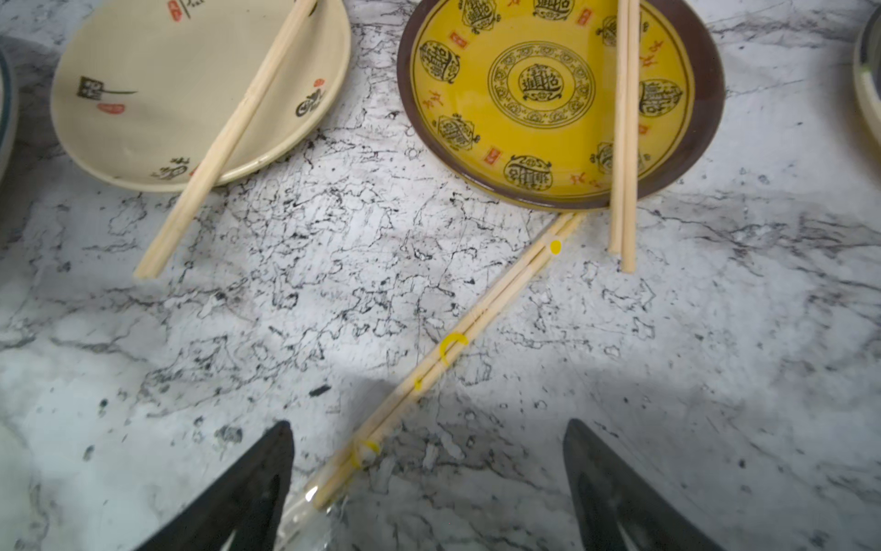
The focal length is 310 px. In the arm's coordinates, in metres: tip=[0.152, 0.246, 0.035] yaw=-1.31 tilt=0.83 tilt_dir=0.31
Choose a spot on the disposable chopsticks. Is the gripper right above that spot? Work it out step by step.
Disposable chopsticks: at (443, 353)
Spot straight below the gripper: (435, 432)
Offset right in the picture ≈ 0.003 m
Offset up in the picture ≈ 0.027 m
Picture right, in the arm's axes = (cos(yaw), sin(yaw)) = (cos(-1.31), sin(-1.31)) = (0.258, -0.966)
Picture up, in the arm's axes = (-sin(yaw), cos(yaw)) = (0.966, 0.258)
Move = offset right * picture right + offset up * picture up = 0.003 * (0.258, -0.966) + 0.027 * (0.966, 0.258) = (0.027, 0.004) m
Goal = tip + move = (0.152, 0.246) + (0.027, 0.004) = (0.179, 0.250) m
Distance to move = sqrt(0.027^2 + 0.004^2) = 0.027 m
Lined up (within 0.02 m)? 0.027 >= 0.02, so no
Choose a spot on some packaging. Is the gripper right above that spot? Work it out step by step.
Packaging: at (298, 520)
Spot straight below the gripper: (435, 432)
Offset right in the picture ≈ -0.051 m
Offset up in the picture ≈ -0.028 m
Picture right, in the arm's axes = (cos(yaw), sin(yaw)) = (cos(-1.31), sin(-1.31)) = (0.258, -0.966)
Picture up, in the arm's axes = (-sin(yaw), cos(yaw)) = (0.966, 0.258)
Move = offset right * picture right + offset up * picture up = -0.051 * (0.258, -0.966) + (-0.028) * (0.966, 0.258) = (-0.040, 0.042) m
Goal = tip + move = (0.152, 0.246) + (-0.040, 0.042) = (0.112, 0.288) m
Distance to move = sqrt((-0.040)^2 + 0.042^2) = 0.058 m
Lined up (within 0.02 m)? 0.058 >= 0.02, so no
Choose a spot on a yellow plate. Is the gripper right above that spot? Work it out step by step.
Yellow plate: at (524, 197)
Spot straight below the gripper: (435, 432)
Offset right in the picture ≈ 0.038 m
Offset up in the picture ≈ 0.086 m
Picture right, in the arm's axes = (cos(yaw), sin(yaw)) = (cos(-1.31), sin(-1.31)) = (0.258, -0.966)
Picture up, in the arm's axes = (-sin(yaw), cos(yaw)) = (0.966, 0.258)
Move = offset right * picture right + offset up * picture up = 0.038 * (0.258, -0.966) + 0.086 * (0.966, 0.258) = (0.093, -0.015) m
Goal = tip + move = (0.152, 0.246) + (0.093, -0.015) = (0.245, 0.231) m
Distance to move = sqrt(0.093^2 + (-0.015)^2) = 0.094 m
Lined up (within 0.02 m)? 0.094 >= 0.02, so no
